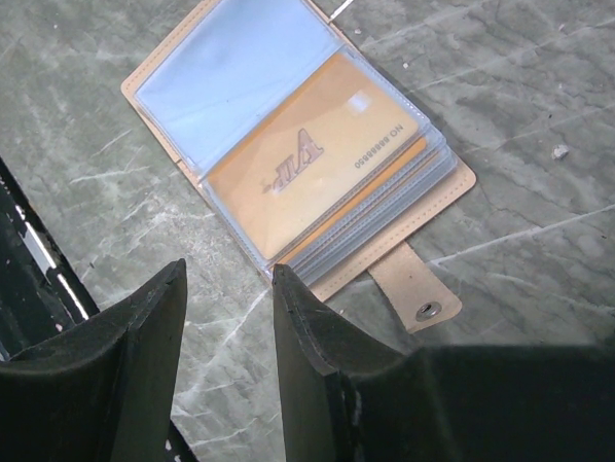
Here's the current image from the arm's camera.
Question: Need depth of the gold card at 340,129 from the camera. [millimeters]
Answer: 194 millimeters.

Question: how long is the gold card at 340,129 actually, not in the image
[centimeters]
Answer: 8.6 centimeters.

